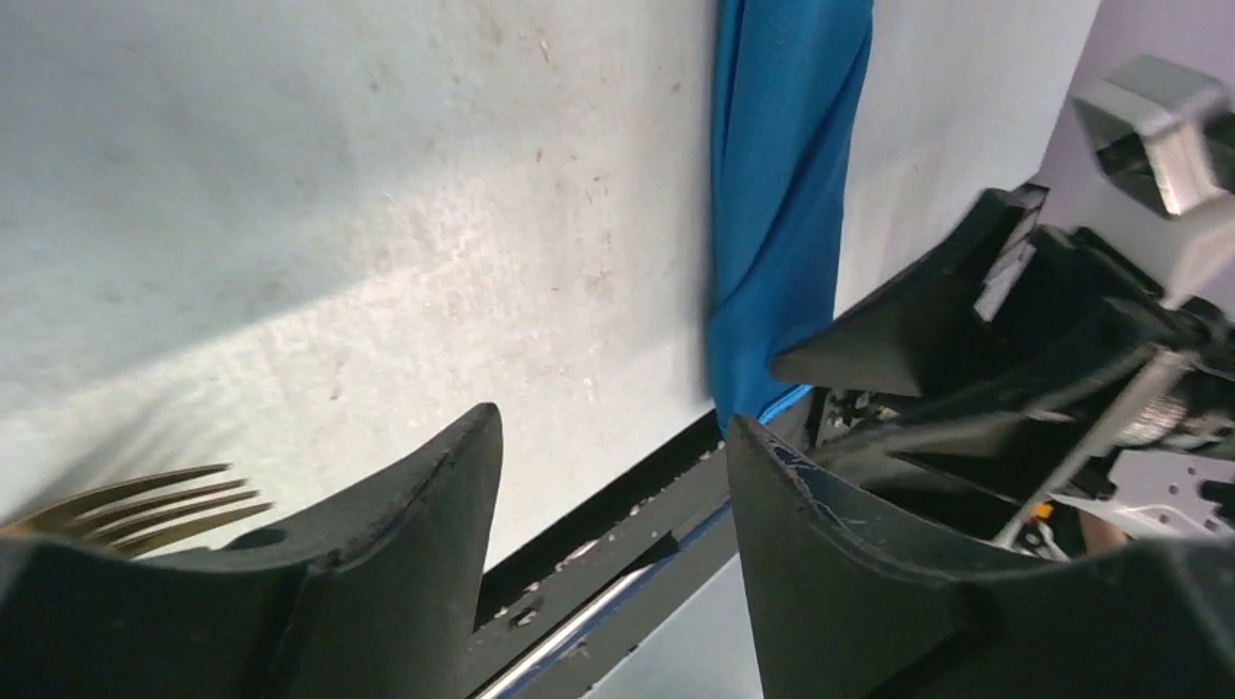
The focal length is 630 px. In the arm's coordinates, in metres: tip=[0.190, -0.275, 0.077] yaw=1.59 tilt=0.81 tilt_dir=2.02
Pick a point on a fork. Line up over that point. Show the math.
Fork: pixel (92, 517)
Where the gripper would land: (455, 321)
Offset right in the picture ≈ -0.098 m
Offset up in the picture ≈ -0.012 m
Picture right, in the arm's axes = (cos(yaw), sin(yaw)) = (cos(1.59), sin(1.59)) = (-0.019, 1.000)
Picture up, in the arm's axes = (-sin(yaw), cos(yaw)) = (-1.000, -0.019)
Move = offset right × picture right + offset up × picture up = -0.098 × (-0.019, 1.000) + (-0.012) × (-1.000, -0.019) = (0.014, -0.098) m
Goal = tip + move = (0.190, -0.275) + (0.014, -0.098) = (0.204, -0.373) m
Distance to move = √(0.014² + (-0.098)²) = 0.099 m
Lined up already (within 0.02 m)? 0.099 ≥ 0.02, so no
